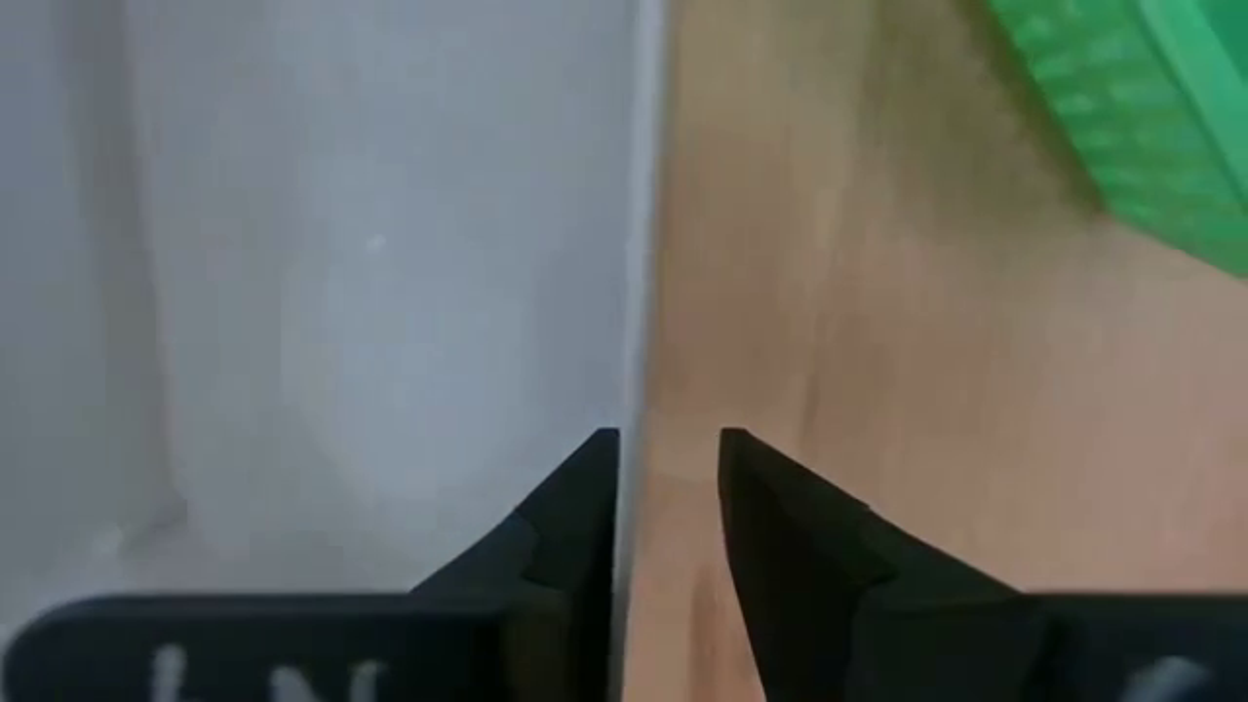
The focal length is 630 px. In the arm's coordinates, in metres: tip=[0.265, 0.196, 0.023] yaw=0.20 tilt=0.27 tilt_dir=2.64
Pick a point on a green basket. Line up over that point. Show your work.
Green basket: at (1137, 61)
Going straight down, the gripper lands at: (696, 402)
Error right in the image: about 0.059 m
Error up in the image: about 0.060 m
Image right, in the arm's axes = (cos(yaw), sin(yaw)) = (cos(0.20), sin(0.20)) = (0.980, 0.199)
Image up, in the arm's axes = (-sin(yaw), cos(yaw)) = (-0.199, 0.980)
Move = error right * image right + error up * image up = 0.059 * (0.980, 0.199) + 0.060 * (-0.199, 0.980) = (0.046, 0.071) m
Goal = tip + move = (0.265, 0.196) + (0.046, 0.071) = (0.311, 0.267) m
Distance to move = sqrt(0.046^2 + 0.071^2) = 0.085 m
Lined up to begin with (within 0.02 m)? 0.085 >= 0.02, so no
